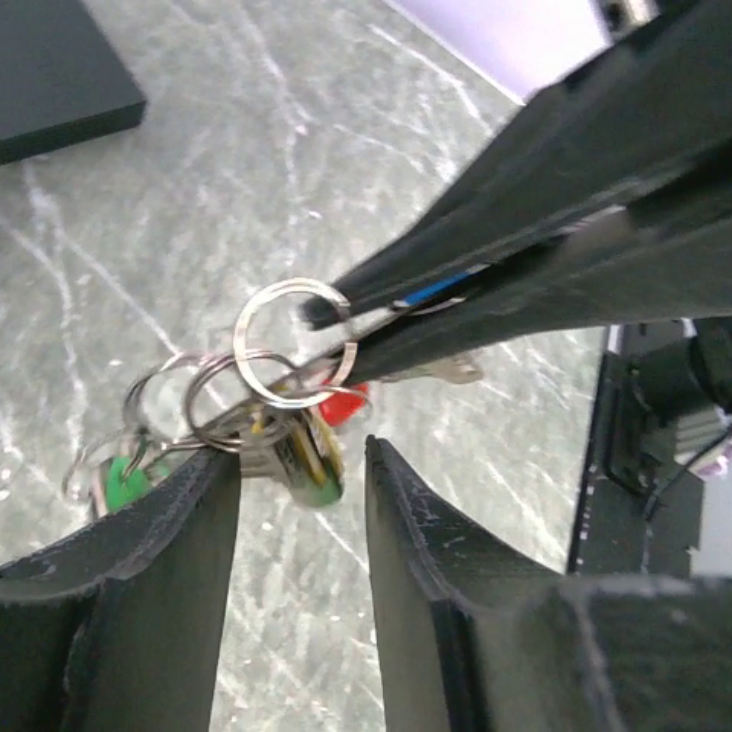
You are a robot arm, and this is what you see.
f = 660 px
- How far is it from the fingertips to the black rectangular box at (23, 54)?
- 14.6 inches.
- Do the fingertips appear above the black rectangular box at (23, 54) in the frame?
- No.
